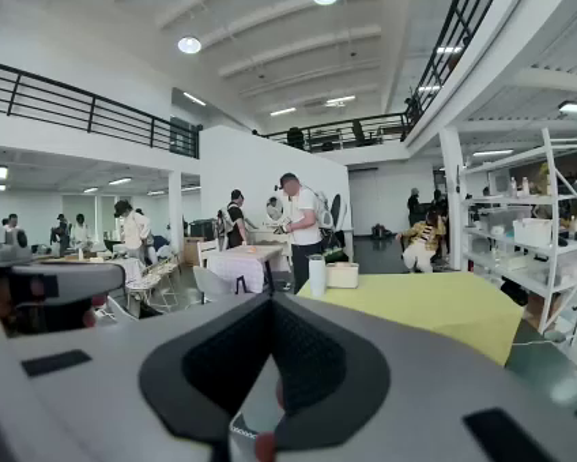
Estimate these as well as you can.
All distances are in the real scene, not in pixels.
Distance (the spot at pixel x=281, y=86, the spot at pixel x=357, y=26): 369 cm
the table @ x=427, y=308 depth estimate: 93 cm
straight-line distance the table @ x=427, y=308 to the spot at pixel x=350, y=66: 807 cm
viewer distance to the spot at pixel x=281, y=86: 691 cm
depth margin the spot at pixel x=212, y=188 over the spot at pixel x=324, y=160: 101 cm
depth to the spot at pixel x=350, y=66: 582 cm
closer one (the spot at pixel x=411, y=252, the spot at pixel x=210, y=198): The spot at pixel x=411, y=252
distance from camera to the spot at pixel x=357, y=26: 413 cm
